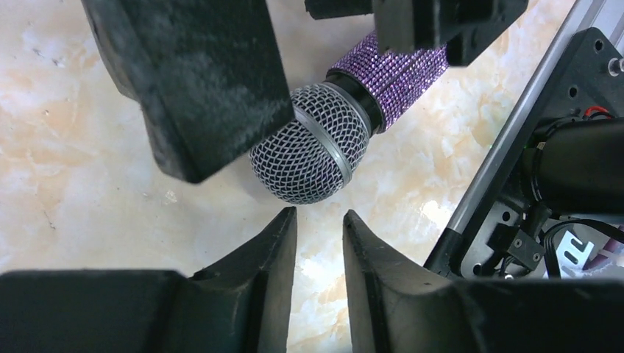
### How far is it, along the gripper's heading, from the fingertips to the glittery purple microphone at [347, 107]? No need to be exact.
Around 0.03 metres

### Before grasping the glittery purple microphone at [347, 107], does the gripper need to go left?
Nope

